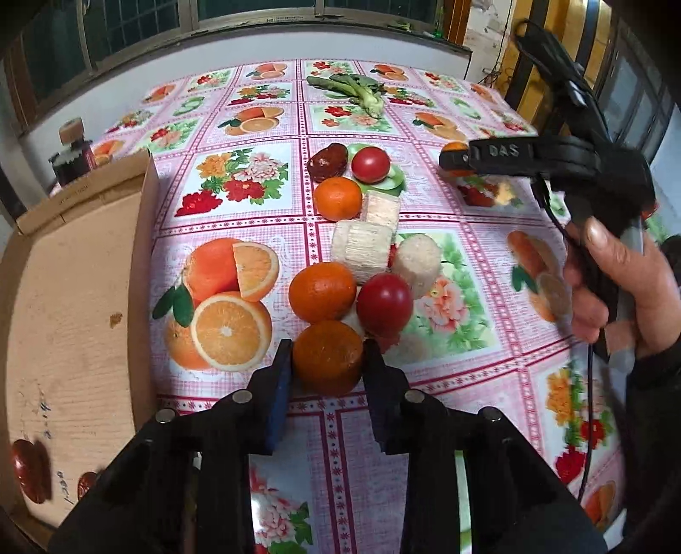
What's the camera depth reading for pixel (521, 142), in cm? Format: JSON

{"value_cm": 9.9}

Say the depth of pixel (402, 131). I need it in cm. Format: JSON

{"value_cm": 26.8}

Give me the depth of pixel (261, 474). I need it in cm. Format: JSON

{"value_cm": 9.6}

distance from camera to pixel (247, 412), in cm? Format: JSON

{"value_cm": 7.0}

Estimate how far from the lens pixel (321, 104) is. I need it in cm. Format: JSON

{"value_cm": 30.7}

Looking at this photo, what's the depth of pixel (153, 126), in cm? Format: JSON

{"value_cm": 28.6}

